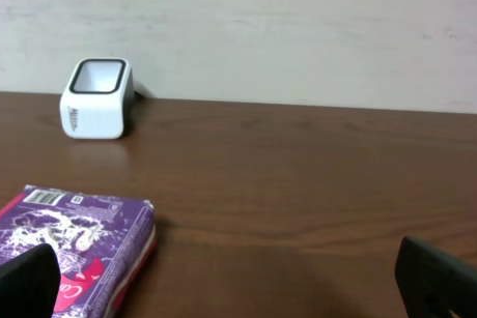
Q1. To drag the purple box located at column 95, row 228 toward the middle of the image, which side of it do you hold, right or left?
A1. Right

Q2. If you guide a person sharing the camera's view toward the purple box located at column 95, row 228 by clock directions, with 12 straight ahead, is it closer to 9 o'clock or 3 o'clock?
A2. 9 o'clock

